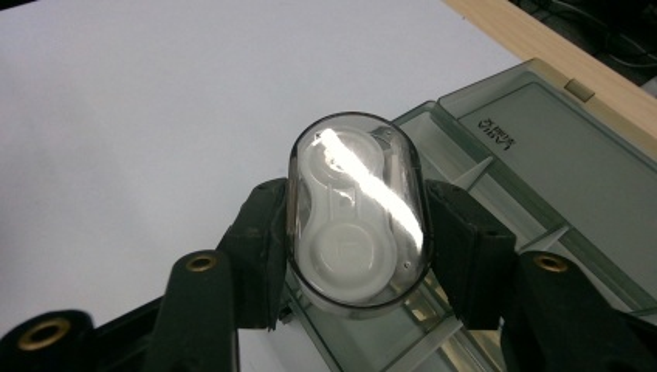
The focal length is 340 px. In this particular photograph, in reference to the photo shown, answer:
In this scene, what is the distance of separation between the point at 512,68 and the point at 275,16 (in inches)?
7.82

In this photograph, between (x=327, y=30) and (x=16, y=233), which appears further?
(x=327, y=30)

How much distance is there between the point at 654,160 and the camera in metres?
0.226

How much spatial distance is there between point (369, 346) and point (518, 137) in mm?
165

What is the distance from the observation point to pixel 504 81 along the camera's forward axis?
0.243 metres

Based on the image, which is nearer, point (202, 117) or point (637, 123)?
point (202, 117)

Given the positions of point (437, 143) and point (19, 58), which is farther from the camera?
point (19, 58)

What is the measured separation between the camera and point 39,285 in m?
0.173

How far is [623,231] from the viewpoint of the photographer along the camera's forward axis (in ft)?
0.663

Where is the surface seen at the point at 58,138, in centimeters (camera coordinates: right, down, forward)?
(-17.6, -3.1, 21.8)

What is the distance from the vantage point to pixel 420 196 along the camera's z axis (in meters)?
0.087

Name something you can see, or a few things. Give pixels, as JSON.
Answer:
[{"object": "clear oval plastic case", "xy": [357, 222]}]

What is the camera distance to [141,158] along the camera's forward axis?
0.214 m

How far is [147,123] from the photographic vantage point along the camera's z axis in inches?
8.99

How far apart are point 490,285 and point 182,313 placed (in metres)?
0.061

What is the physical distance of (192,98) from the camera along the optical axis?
0.242 m

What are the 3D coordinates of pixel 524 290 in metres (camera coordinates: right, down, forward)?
(0.036, 0.019, 0.062)

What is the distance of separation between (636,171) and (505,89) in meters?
0.100
